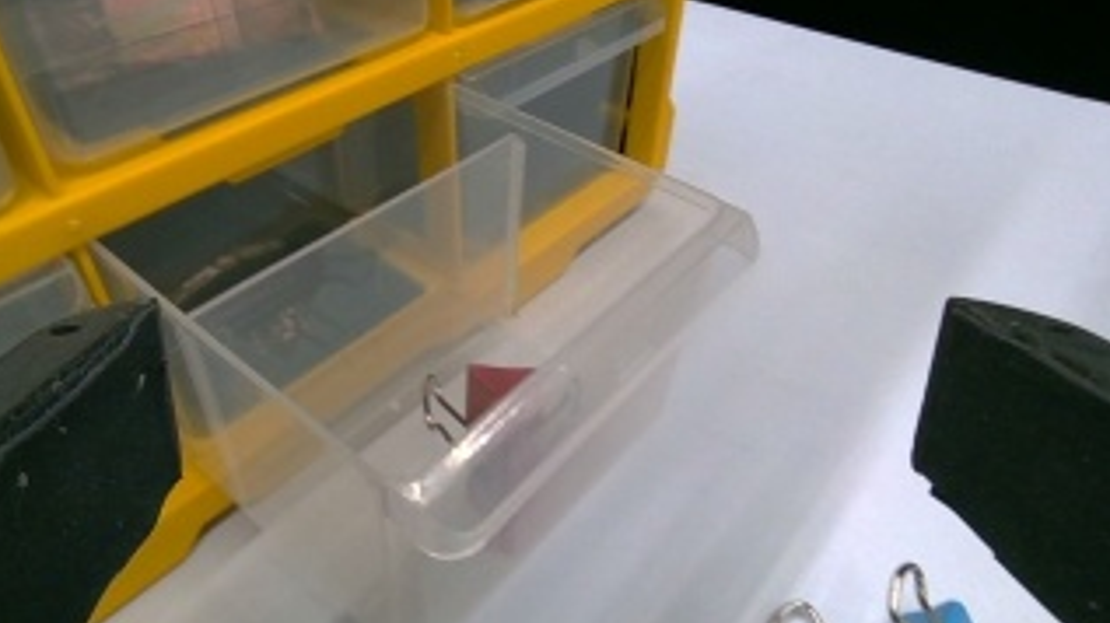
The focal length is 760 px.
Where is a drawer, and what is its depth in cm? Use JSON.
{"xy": [397, 509], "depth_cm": 12.9}
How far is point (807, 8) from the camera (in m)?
0.758
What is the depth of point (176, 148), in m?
0.179
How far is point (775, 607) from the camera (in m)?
0.217
